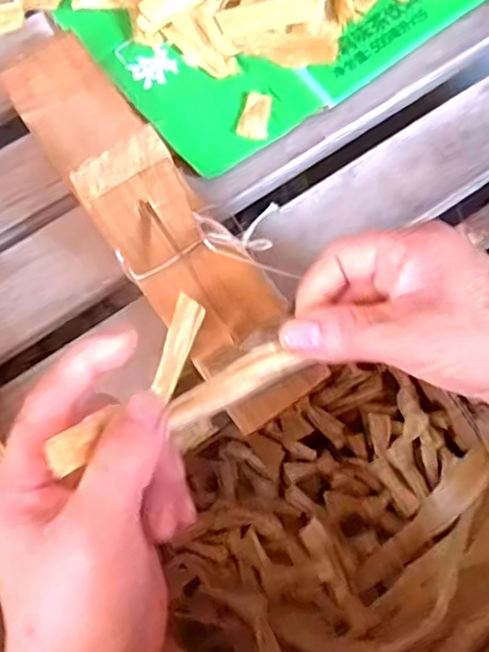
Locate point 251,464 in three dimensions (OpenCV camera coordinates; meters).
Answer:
(0.006, 0.111, 0.520)

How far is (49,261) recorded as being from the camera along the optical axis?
1.295 feet

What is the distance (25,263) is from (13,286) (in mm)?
15

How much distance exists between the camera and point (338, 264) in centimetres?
28.3

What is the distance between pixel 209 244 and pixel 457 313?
15.9 cm

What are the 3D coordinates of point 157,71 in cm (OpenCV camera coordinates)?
(-5.7, -16.8, 41.6)

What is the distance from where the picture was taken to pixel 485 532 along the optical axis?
446mm

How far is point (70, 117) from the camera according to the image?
1.282 ft

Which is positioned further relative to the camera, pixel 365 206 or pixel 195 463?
pixel 195 463

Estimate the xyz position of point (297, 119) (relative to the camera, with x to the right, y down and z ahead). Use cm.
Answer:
(3.5, -13.4, 40.9)

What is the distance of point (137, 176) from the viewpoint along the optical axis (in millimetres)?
275

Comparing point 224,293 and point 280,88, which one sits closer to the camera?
point 224,293

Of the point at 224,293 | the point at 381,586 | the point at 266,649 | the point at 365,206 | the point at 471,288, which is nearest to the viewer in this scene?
the point at 471,288

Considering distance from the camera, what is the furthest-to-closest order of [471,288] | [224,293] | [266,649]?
[266,649] → [224,293] → [471,288]

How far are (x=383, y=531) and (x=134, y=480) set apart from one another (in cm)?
34.1

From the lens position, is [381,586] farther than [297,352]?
Yes

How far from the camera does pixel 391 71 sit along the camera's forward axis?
42.0 centimetres

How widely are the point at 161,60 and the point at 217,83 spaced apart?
42 mm

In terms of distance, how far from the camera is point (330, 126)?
1.350 feet

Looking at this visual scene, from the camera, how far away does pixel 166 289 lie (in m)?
0.361

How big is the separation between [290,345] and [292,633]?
11.29 inches

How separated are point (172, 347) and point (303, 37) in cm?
21.9

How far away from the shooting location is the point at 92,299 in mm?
386
